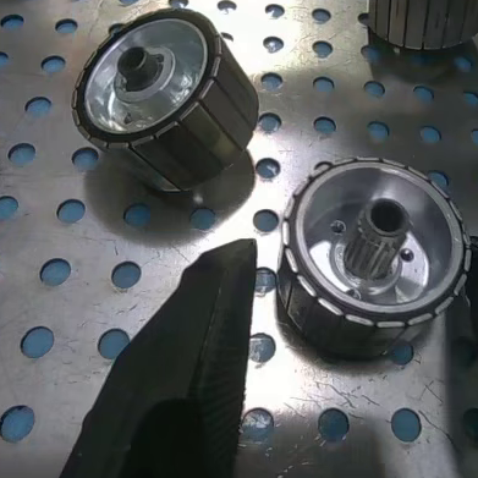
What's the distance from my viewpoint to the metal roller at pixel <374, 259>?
0.097 metres from the camera.

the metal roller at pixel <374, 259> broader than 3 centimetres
Yes

